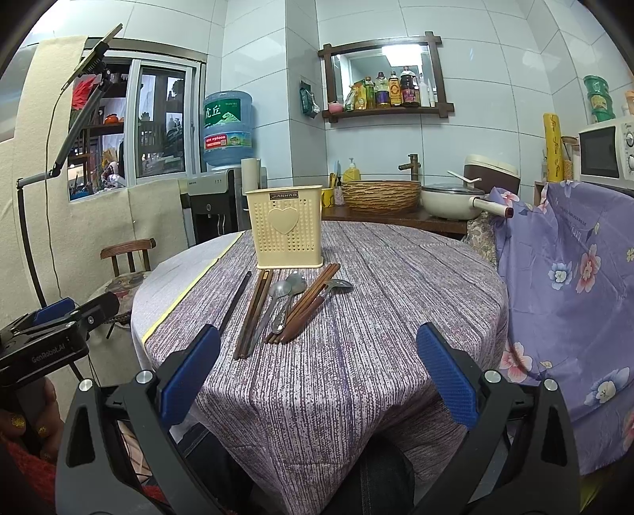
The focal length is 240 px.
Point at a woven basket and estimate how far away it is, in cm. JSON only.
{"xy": [361, 195], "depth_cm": 100.0}
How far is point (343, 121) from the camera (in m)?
1.322
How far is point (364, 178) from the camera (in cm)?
137.8
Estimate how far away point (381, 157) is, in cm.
129.3
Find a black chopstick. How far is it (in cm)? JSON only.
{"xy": [243, 285], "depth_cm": 40.4}
